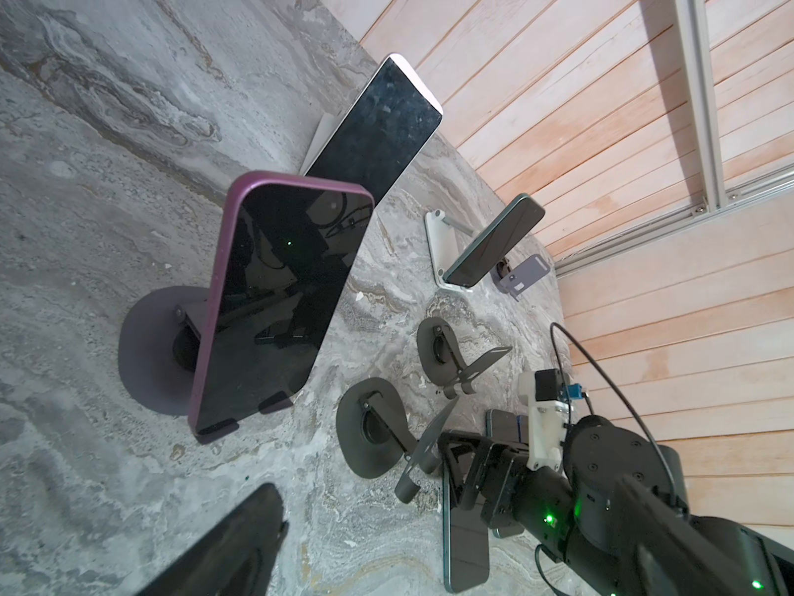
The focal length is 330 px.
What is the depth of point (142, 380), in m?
0.202
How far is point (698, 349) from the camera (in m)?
0.719
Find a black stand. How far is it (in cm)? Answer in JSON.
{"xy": [149, 356], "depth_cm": 20.8}
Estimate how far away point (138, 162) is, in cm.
23.3
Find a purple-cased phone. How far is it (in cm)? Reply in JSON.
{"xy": [278, 304], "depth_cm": 16.8}
